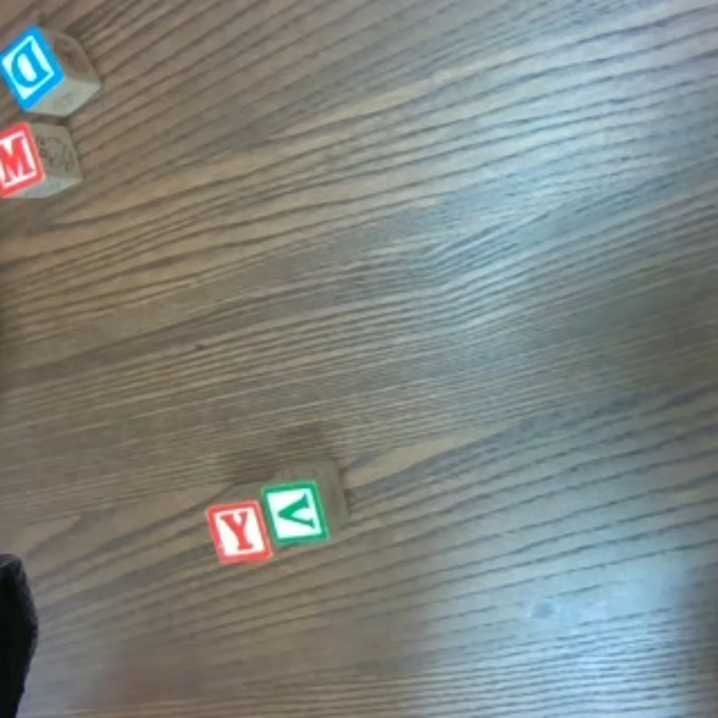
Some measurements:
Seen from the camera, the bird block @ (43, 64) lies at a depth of 34.7 centimeters.
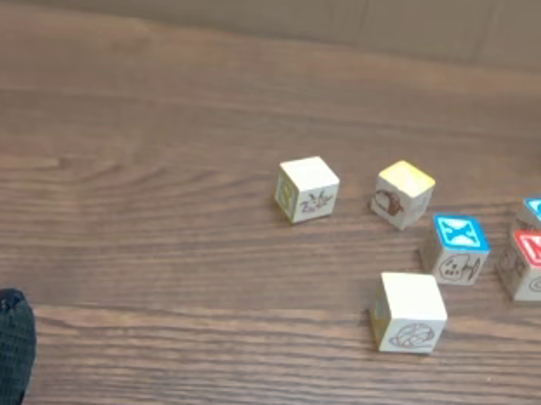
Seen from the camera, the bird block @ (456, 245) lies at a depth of 33.7 centimeters.
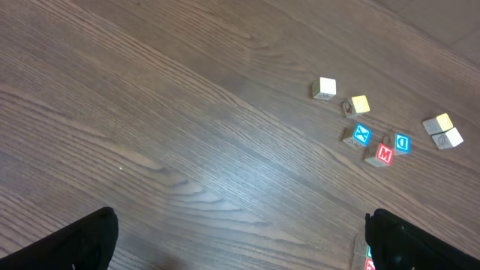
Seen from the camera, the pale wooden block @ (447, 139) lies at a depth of 45.9 centimeters.
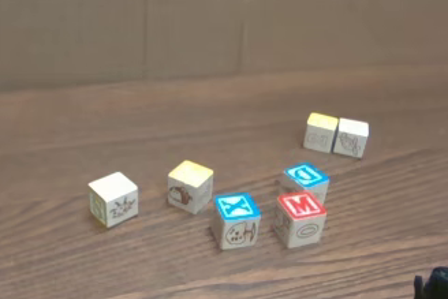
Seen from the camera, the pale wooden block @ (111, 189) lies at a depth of 36.1 centimeters.
